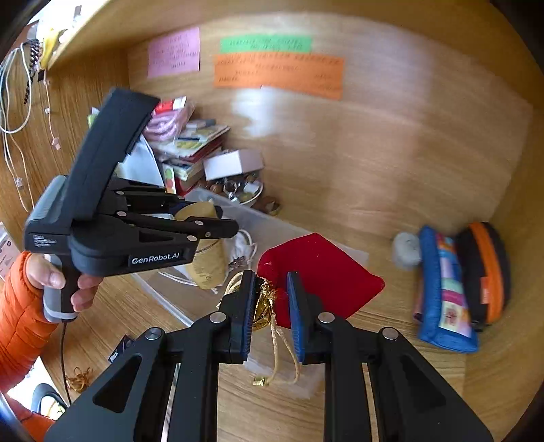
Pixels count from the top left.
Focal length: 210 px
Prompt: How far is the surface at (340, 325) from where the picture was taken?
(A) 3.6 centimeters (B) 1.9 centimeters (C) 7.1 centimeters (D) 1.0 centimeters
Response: (C) 7.1 centimeters

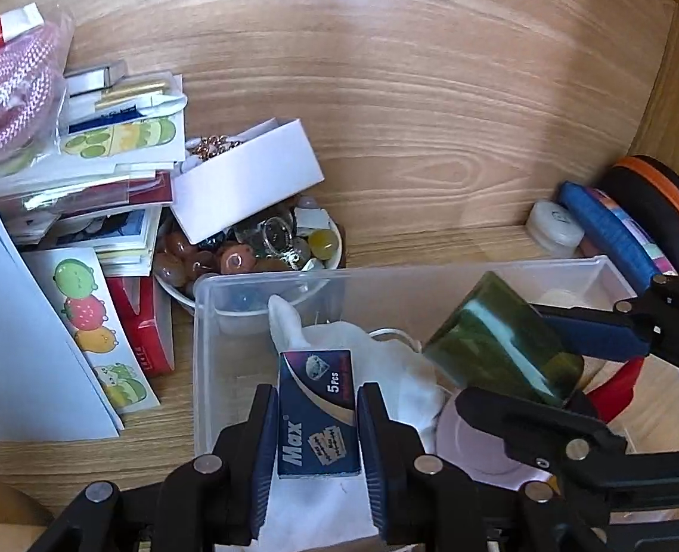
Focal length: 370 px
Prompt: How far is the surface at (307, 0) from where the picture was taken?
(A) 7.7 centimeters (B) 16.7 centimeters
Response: (B) 16.7 centimeters

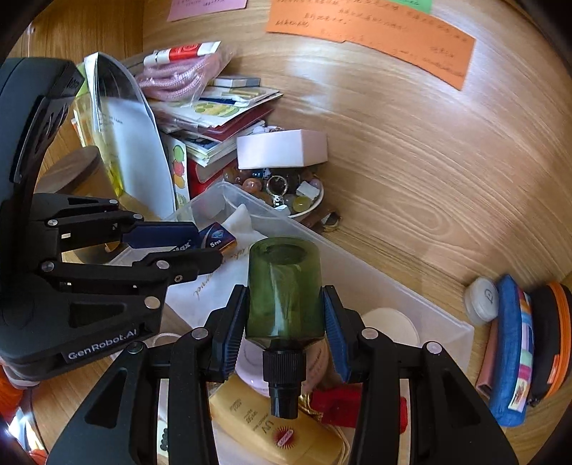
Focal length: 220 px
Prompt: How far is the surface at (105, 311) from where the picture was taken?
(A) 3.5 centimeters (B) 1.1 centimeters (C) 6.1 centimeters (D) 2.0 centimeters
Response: (C) 6.1 centimeters

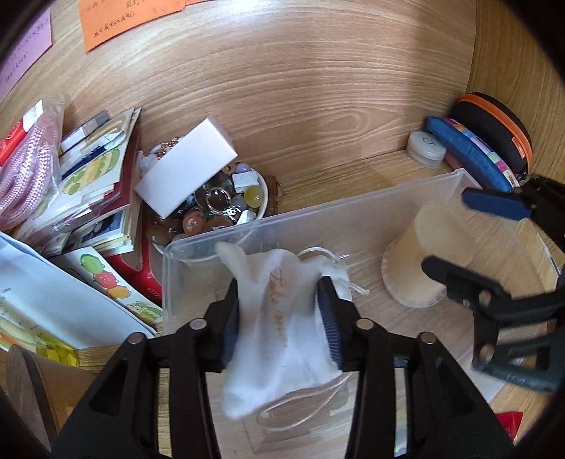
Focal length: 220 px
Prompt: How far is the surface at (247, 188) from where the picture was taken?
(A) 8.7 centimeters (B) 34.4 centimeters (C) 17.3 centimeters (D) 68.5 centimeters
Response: (C) 17.3 centimeters

